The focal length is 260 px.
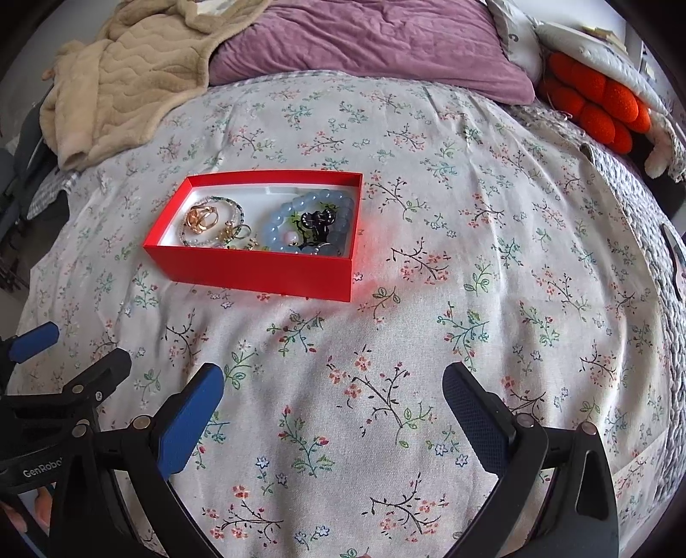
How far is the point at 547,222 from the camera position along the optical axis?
0.771 ft

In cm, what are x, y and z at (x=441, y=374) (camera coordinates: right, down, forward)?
(7.7, 6.1, 17.4)

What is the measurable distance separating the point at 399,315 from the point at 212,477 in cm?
18.9

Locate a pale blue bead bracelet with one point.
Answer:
[312, 223]

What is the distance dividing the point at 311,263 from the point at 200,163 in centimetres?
29.0

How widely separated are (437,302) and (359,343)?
0.071 meters

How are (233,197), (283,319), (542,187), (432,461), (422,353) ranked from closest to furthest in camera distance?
1. (432,461)
2. (422,353)
3. (283,319)
4. (233,197)
5. (542,187)

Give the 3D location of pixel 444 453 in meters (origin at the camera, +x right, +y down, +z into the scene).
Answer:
(0.074, 0.111, 0.143)

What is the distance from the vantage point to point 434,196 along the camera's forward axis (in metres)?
0.261

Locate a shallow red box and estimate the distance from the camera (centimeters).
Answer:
[262,268], 18.7 centimeters

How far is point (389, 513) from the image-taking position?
4.91 inches

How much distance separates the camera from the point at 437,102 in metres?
0.326

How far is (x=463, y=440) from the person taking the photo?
0.480 ft

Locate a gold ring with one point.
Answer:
(201, 219)

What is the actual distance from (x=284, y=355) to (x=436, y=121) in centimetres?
36.6

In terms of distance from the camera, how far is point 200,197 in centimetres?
23.1

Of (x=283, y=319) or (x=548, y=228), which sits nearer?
(x=283, y=319)

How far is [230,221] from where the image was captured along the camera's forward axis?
0.710 feet

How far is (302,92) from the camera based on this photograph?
13.57 inches

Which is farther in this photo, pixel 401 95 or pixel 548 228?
pixel 401 95
